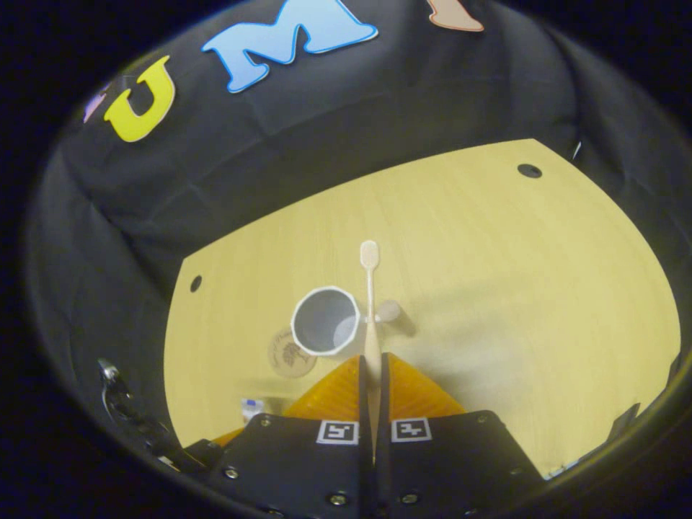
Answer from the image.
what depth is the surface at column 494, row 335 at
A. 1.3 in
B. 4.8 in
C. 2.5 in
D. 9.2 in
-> D
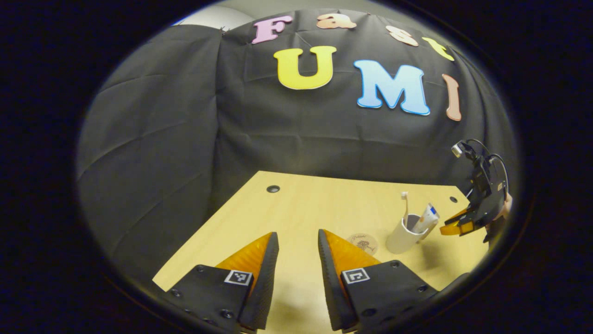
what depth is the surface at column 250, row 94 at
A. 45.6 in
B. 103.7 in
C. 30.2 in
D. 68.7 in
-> C
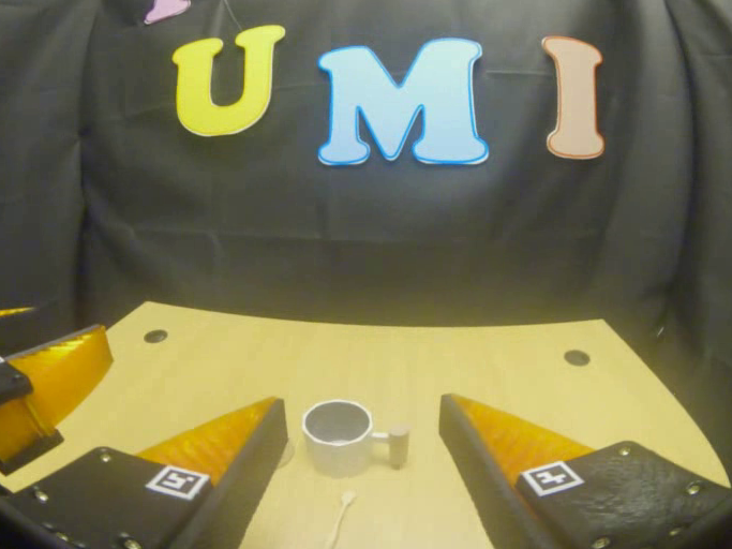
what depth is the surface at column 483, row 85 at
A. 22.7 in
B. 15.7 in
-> A
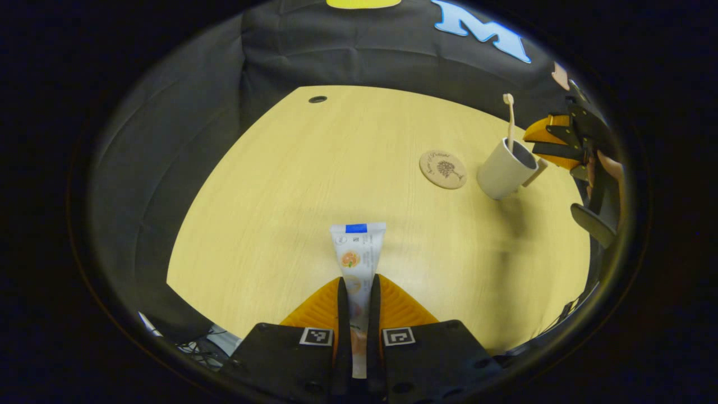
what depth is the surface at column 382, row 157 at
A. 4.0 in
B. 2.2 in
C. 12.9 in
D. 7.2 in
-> C
